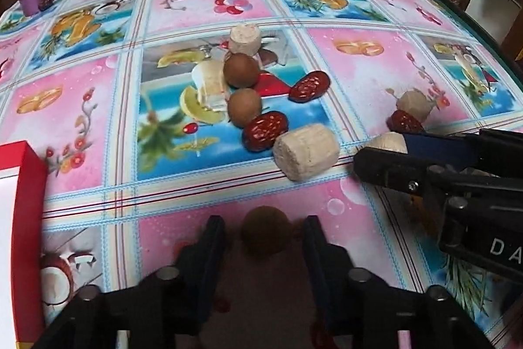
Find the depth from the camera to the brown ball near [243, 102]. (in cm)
Approximately 14.4cm
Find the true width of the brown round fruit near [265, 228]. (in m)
Approximately 0.021m
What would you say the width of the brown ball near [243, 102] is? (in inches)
Approximately 0.8in
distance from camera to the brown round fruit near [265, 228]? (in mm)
Approximately 110mm
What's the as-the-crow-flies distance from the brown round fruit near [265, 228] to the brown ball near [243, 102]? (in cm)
Approximately 7.0cm
